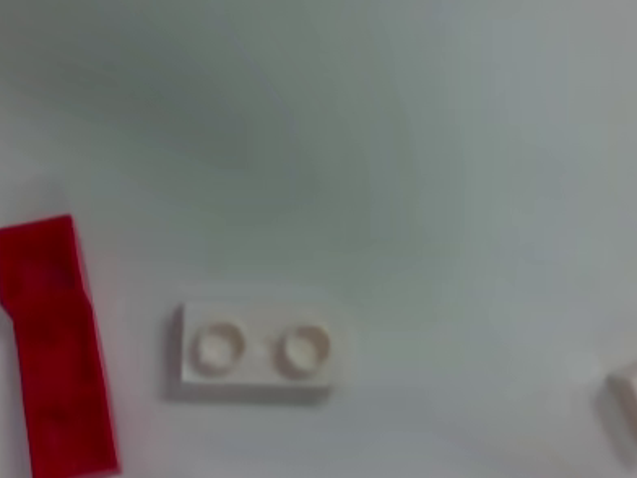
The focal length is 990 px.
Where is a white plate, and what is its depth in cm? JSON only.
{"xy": [255, 353], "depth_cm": 18.3}
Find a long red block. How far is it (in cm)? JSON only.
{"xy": [54, 350], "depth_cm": 18.6}
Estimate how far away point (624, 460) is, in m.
0.191
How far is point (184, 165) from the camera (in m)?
0.197
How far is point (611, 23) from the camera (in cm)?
20.1
